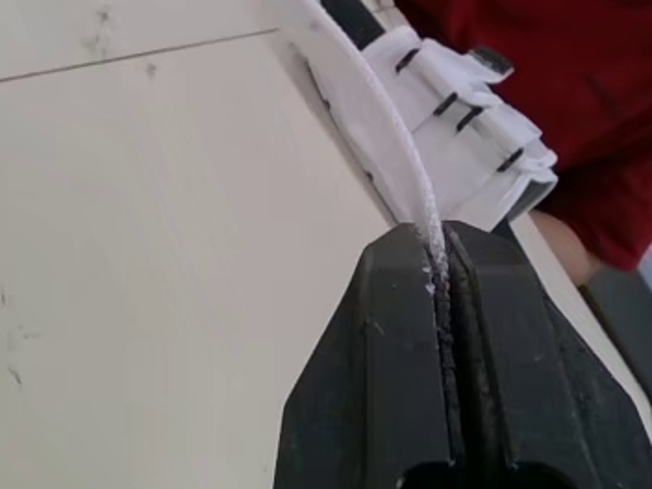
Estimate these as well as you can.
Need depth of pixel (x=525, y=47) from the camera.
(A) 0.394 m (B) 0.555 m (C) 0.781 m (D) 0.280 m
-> C
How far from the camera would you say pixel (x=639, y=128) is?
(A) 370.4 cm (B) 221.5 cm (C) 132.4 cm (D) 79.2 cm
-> D
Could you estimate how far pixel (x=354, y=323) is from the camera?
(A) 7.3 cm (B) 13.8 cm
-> A
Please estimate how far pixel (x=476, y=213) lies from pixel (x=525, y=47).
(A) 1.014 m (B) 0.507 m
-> B
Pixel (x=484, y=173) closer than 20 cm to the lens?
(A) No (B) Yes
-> A
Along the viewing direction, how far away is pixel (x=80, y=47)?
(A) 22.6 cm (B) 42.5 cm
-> A
